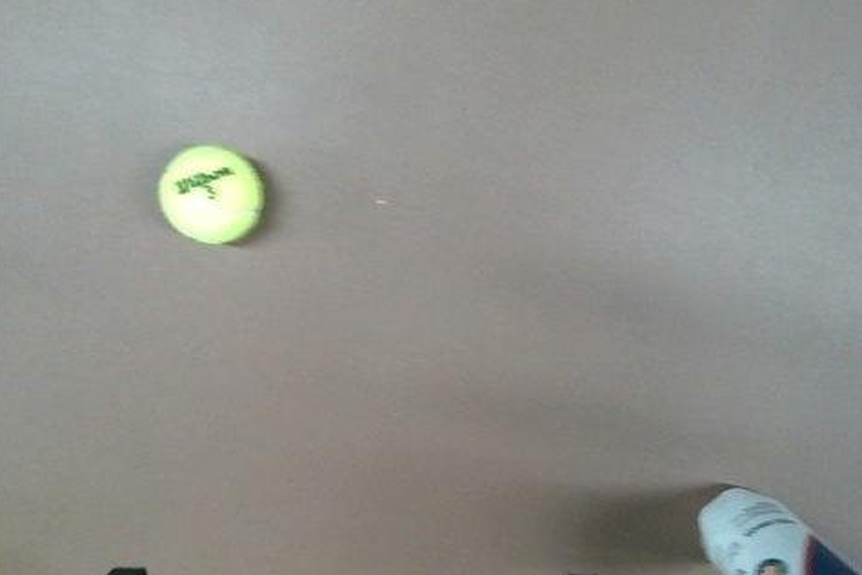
The physical width of the tennis ball @ [208, 190] comes out to 7 centimetres.
From where the picture was taken, the tennis ball @ [208, 190] is about 48 centimetres away.
